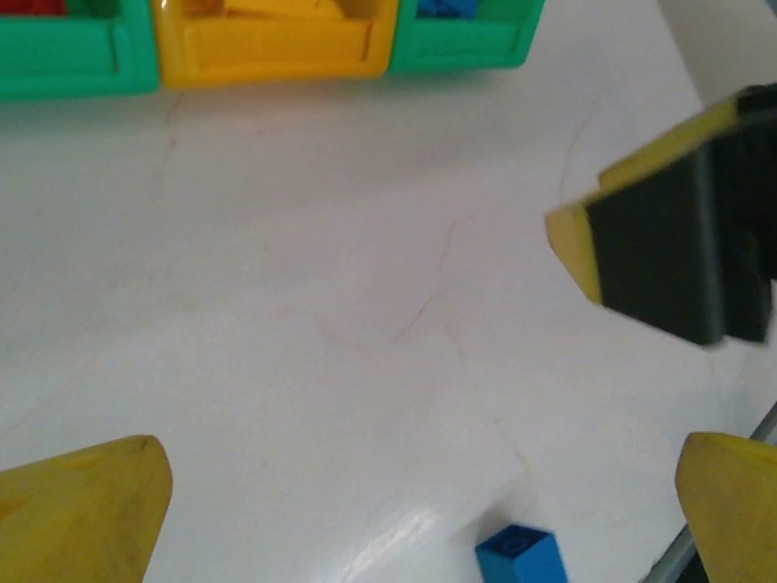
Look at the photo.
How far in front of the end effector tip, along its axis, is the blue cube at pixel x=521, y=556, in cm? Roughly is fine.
10 centimetres.
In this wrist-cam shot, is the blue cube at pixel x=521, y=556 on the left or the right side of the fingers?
Right.
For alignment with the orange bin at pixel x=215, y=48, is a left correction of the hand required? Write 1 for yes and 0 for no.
1
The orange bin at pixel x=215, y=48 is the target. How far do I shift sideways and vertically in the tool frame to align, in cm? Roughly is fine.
Left 9 centimetres / up 6 centimetres.
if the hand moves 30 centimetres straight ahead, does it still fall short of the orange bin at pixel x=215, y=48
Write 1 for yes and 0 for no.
0
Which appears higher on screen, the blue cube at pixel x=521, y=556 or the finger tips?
The finger tips.
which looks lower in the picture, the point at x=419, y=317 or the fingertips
The fingertips.
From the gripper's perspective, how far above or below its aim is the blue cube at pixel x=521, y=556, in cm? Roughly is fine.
Down 17 centimetres.
